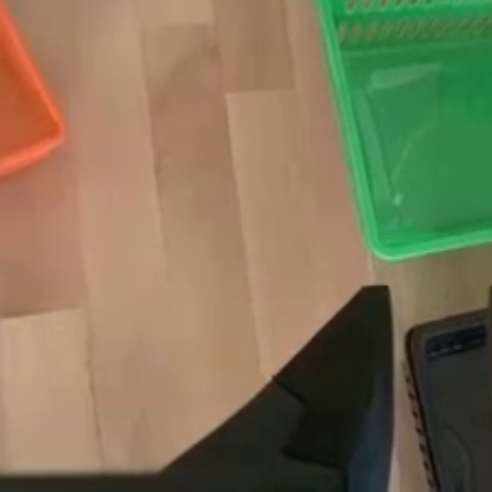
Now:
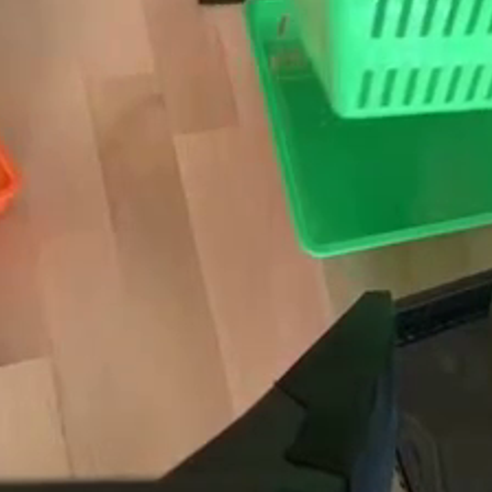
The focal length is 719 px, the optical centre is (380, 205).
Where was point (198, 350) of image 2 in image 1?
[233, 317]
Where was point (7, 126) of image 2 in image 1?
[59, 67]
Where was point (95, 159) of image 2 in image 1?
[145, 110]
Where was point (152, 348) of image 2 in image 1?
[188, 310]
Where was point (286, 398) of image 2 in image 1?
on the gripper
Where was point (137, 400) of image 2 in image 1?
[168, 362]
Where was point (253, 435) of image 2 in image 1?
on the gripper
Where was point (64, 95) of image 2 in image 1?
[119, 40]
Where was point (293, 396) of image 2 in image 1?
on the gripper
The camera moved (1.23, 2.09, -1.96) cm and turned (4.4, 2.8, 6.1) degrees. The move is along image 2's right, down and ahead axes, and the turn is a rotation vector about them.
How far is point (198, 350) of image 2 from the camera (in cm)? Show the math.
Match in image 1: (233, 317)
Lens distortion: small
Corrected for the turn = (233, 317) rotated by (-4.4, -2.8, -6.1) degrees = (210, 393)
Shift in y = 393 − 350 = 43 px
Pixels from centre = 393 − 205 = 188 px
Depth = (focal length × move down − pixels from centre × move ahead) ÷ shift = (719 × 2.09 − 188 × (-1.96)) ÷ 43 = (1502.71 − (-368.48)) ÷ 43 = 1871.19 ÷ 43 = 43.5 cm
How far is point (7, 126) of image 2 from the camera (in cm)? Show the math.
Match in image 1: (59, 67)
Lens distortion: small
Corrected for the turn = (59, 67) rotated by (-4.4, -2.8, -6.1) degrees = (9, 158)
Shift in y = 158 − 126 = 32 px
Pixels from centre = 158 − 205 = -47 px
Depth = (focal length × move down − pixels from centre × move ahead) ÷ shift = (719 × 2.09 − (-47) × (-1.96)) ÷ 32 = (1502.71 − 92.12) ÷ 32 = 1410.59 ÷ 32 = 44.1 cm
